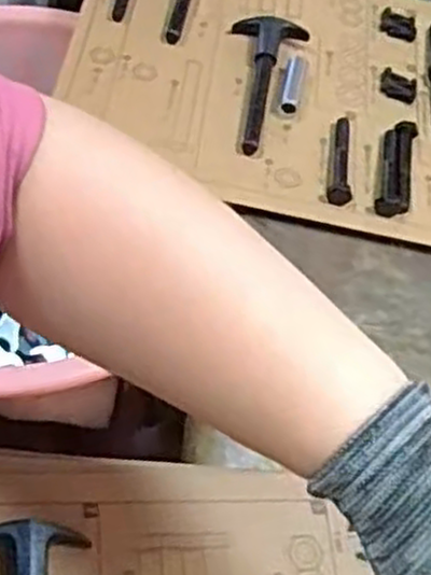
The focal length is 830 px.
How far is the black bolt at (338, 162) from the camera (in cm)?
56.5
